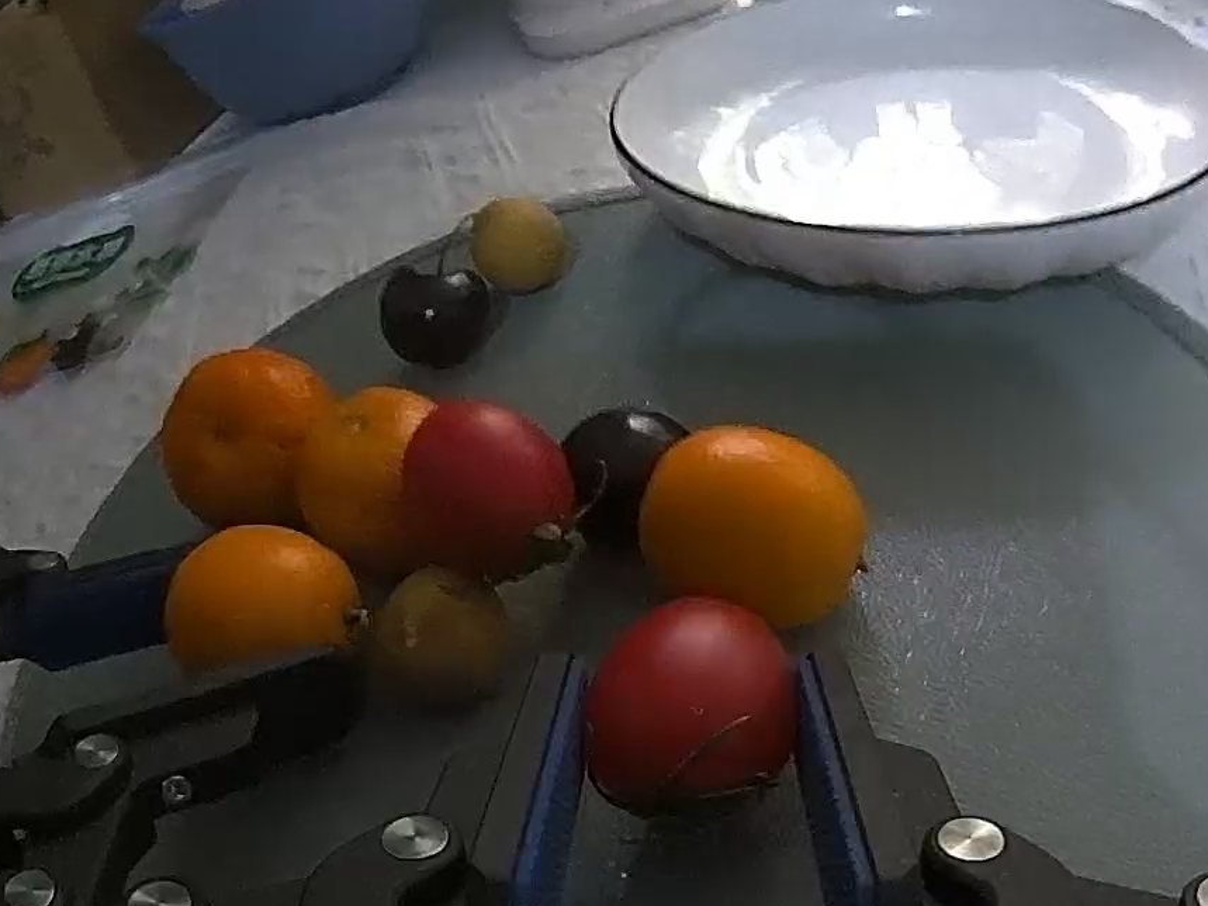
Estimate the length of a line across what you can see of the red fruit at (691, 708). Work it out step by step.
Real span ≈ 2.9 cm
Edges: (691, 598), (691, 808)
Span in pixels = 808 − 598 = 210 px
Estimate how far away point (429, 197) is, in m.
0.292
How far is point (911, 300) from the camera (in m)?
0.196
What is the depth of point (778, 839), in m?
0.123
